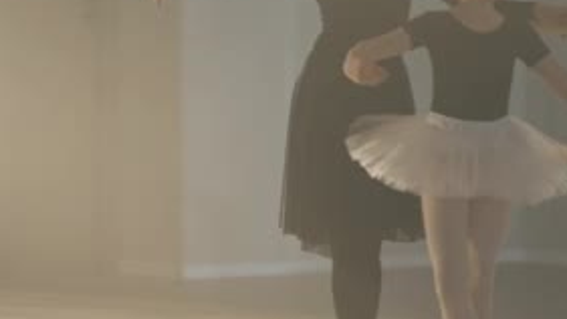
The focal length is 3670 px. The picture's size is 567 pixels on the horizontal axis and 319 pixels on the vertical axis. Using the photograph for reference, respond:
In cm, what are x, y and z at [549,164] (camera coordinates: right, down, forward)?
(50, 1, 690)

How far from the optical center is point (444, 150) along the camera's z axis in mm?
6790

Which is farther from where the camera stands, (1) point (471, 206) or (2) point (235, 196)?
(2) point (235, 196)

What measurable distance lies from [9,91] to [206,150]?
201 cm

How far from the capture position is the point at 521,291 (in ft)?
38.6

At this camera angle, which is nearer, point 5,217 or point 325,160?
point 325,160

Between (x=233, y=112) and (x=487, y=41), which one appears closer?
(x=487, y=41)

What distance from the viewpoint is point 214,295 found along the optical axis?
38.1 ft

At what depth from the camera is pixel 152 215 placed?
13000 millimetres

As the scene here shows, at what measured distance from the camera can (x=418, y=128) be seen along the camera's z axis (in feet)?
22.6

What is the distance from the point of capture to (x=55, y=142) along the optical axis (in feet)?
46.9

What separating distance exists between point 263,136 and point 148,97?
437 mm

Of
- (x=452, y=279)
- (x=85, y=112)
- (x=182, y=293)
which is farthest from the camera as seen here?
(x=85, y=112)

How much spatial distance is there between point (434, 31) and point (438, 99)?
0.14m

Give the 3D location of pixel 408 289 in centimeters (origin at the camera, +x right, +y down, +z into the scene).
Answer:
(41, 42, 1197)

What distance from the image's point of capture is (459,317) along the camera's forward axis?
6837mm

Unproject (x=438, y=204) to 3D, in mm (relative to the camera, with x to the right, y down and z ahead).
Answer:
(289, 84, 6859)

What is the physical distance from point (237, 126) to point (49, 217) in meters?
1.61

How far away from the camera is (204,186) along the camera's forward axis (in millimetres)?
12916

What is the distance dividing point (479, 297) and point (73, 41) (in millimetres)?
6990

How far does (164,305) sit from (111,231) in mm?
2355

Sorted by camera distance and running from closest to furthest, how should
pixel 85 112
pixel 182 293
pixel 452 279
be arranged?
pixel 452 279
pixel 182 293
pixel 85 112

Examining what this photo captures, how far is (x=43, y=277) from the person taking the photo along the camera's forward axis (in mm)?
12505
